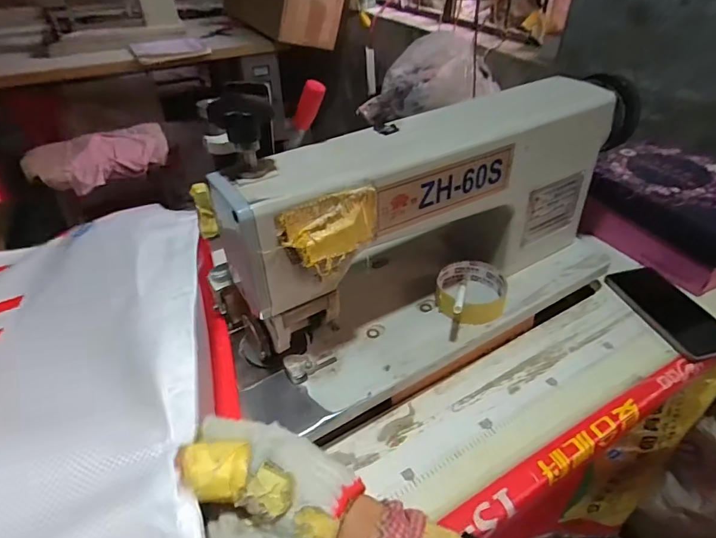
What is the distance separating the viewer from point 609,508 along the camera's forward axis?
0.82 meters

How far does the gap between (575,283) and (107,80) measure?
1.77 m

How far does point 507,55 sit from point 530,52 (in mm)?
79

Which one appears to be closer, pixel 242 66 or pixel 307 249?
pixel 307 249

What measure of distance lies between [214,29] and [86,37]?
0.47m

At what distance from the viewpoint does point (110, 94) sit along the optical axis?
67.21 inches

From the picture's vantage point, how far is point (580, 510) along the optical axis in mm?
821

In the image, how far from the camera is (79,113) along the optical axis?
1714 mm

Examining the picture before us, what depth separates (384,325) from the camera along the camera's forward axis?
1.703 ft

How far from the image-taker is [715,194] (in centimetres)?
65.4

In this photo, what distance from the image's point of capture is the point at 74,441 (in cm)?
26.3

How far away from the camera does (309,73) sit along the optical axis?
6.496ft

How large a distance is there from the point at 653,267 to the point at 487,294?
288 millimetres

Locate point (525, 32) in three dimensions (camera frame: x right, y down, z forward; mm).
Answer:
(544, -766, 1480)

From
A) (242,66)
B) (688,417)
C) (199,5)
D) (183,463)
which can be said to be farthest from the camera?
(199,5)

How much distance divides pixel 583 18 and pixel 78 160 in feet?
5.00

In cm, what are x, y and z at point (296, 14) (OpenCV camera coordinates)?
(-23.5, -97.6, 175.6)

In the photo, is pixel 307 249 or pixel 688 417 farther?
pixel 688 417

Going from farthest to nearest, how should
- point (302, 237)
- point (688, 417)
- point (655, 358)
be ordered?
1. point (688, 417)
2. point (655, 358)
3. point (302, 237)

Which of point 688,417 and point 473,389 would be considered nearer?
point 473,389

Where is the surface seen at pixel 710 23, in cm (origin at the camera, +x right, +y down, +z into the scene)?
(76.5, -53.2, 98.7)

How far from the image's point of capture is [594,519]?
845 mm

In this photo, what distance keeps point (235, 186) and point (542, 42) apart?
1.30 m
